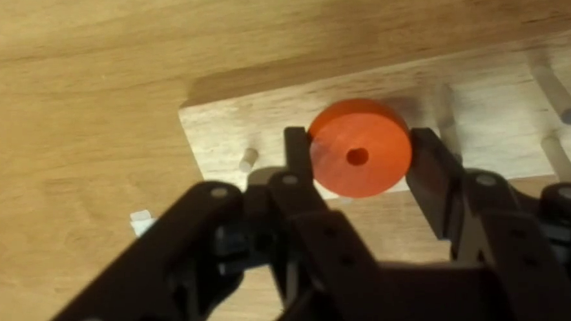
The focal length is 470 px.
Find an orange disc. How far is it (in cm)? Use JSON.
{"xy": [374, 174], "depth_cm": 16.2}
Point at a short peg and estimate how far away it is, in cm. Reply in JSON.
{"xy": [248, 160], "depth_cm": 20.4}
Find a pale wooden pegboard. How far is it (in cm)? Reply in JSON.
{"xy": [489, 124], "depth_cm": 17.3}
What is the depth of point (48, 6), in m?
0.216
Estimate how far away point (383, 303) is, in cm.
7.5
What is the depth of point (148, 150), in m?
0.235
